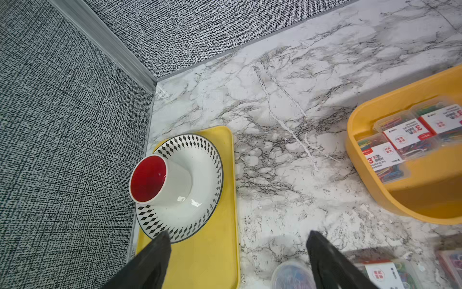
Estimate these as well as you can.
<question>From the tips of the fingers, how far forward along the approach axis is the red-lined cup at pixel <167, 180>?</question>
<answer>15.5 centimetres</answer>
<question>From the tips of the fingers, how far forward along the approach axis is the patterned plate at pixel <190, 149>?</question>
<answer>25.7 centimetres</answer>
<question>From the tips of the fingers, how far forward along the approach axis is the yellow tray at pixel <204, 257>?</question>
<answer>11.0 centimetres</answer>
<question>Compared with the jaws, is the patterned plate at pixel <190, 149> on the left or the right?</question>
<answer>left</answer>
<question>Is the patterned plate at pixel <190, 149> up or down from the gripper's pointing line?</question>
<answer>down</answer>
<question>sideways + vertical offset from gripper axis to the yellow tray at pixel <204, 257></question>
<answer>left 5.6 centimetres, down 20.3 centimetres</answer>
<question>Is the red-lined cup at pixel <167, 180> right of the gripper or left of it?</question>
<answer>left</answer>
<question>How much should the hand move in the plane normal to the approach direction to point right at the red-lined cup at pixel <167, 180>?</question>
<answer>left 11.4 centimetres, down 8.0 centimetres</answer>
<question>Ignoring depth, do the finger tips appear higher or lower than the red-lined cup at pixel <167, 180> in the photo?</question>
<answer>lower</answer>
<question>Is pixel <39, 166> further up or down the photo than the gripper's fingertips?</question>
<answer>up</answer>
